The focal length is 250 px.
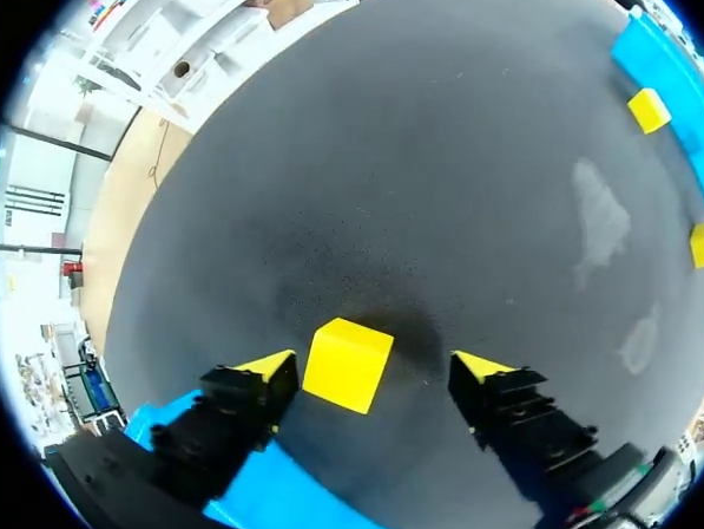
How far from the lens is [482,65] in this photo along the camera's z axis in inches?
4.16

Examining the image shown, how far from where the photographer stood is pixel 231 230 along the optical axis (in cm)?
14.4

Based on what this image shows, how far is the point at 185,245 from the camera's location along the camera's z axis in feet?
0.512

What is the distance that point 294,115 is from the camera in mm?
136

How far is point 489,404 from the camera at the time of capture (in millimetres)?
61

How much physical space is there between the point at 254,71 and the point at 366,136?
0.131 metres

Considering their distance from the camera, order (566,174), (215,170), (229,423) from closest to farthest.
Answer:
(229,423), (566,174), (215,170)

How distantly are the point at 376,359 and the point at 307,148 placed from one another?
0.118 m

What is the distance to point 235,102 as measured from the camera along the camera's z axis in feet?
0.496

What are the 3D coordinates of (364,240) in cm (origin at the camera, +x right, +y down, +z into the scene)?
(0.6, -1.2, 12.2)

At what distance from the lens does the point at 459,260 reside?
0.110 m

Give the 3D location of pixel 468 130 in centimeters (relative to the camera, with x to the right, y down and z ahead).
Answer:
(6.2, -7.3, 10.9)

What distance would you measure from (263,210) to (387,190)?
7.2 centimetres

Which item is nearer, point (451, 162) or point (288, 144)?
point (451, 162)

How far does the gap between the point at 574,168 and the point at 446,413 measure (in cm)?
15.8

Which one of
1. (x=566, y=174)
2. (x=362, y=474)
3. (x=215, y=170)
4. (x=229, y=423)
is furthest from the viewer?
(x=215, y=170)

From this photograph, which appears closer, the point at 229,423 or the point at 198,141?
the point at 229,423

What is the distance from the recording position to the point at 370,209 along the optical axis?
0.121m

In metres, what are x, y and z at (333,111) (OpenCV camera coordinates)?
(-0.013, -0.092, 0.129)

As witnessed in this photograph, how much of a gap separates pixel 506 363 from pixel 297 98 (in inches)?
7.91

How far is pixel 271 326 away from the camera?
13.4 cm

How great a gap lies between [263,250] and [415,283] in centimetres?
8.6

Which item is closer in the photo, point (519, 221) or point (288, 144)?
point (519, 221)
